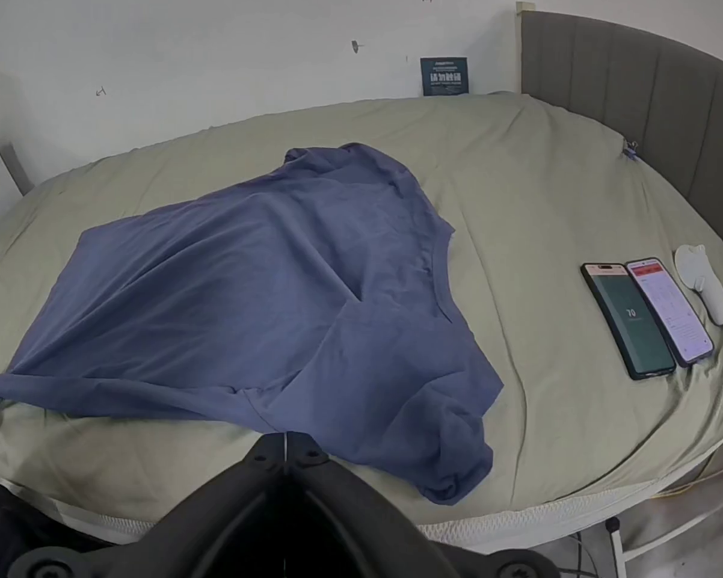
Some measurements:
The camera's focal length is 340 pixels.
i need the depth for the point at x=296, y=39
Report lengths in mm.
943
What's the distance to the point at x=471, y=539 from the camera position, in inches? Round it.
8
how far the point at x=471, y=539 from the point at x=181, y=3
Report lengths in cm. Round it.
144
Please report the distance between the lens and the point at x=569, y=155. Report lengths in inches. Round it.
23
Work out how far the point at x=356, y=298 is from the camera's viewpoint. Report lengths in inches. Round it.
14
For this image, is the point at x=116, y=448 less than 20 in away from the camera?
Yes
